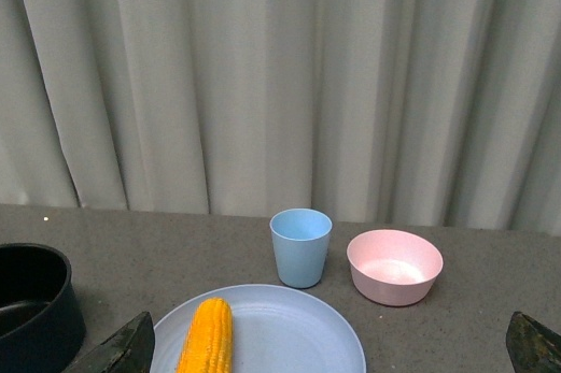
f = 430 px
the pot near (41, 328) left or right of hand	left
forward distance from the jaw tips along the gripper's pointing direction to the pot	22.1 centimeters
fingertip approach offset of the plate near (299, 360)	24.2 centimeters
